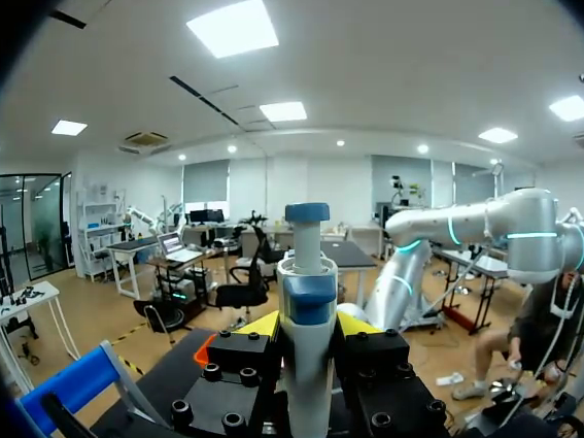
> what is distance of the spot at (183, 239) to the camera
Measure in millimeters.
About 5212 mm.
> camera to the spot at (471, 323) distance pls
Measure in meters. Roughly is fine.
About 1.52 m.
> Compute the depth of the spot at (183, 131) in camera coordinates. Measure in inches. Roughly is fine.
About 132 in.
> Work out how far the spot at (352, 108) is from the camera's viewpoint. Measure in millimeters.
About 2788 mm.
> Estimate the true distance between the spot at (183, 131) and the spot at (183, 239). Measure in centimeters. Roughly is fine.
About 292 cm.
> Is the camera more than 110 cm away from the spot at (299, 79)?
Yes.
